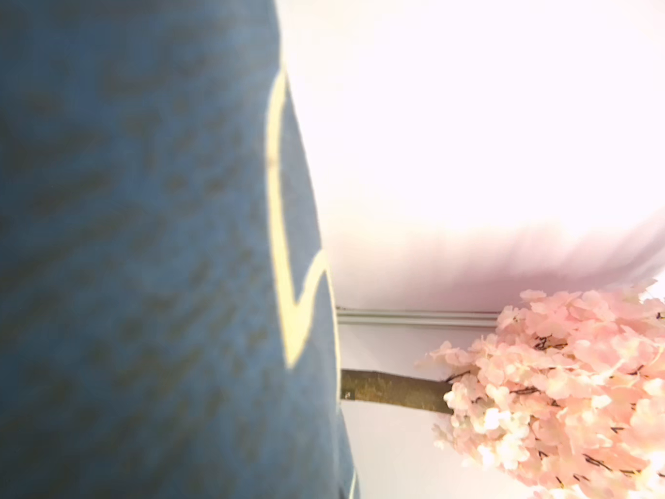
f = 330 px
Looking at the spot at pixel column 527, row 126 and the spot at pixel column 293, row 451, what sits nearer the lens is the spot at pixel column 293, row 451.
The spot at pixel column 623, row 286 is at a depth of 598 millimetres.
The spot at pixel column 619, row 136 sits 425 millimetres from the camera.
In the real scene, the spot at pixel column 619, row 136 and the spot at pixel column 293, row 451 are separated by 518 millimetres, point to point.
